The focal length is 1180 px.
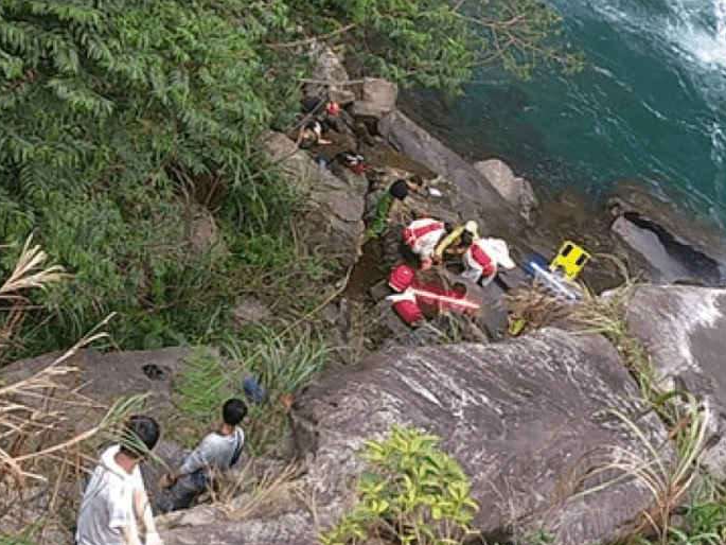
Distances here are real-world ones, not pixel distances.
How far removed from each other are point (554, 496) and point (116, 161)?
2992 mm

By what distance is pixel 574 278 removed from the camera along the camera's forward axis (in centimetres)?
1112

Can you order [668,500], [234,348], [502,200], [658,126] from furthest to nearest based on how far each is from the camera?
[658,126] → [502,200] → [234,348] → [668,500]

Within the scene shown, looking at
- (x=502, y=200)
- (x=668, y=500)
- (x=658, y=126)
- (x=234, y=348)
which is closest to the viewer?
(x=668, y=500)

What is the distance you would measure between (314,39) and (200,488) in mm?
4316

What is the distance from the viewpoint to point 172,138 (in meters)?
6.78

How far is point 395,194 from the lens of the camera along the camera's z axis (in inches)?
409

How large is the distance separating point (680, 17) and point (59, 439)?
12784mm

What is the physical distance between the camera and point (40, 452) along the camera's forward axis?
13.3 feet

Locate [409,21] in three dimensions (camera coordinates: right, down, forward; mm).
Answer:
(362, -1938, 9190)

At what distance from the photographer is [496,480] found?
5.46 metres

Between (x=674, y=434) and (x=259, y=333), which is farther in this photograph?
(x=259, y=333)

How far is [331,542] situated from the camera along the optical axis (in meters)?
3.68

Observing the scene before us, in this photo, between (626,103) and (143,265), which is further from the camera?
(626,103)

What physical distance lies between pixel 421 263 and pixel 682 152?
5.12 meters

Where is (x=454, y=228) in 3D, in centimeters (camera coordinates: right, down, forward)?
(84, -41, 1091)

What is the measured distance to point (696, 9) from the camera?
638 inches

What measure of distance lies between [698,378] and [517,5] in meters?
5.50

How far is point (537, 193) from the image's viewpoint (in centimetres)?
1277

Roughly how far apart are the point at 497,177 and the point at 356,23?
13.4 feet

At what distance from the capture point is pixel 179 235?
25.9 feet

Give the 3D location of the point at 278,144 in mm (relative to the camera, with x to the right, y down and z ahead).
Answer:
(-689, -1037, 9645)

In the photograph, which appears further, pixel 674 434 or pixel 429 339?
pixel 429 339
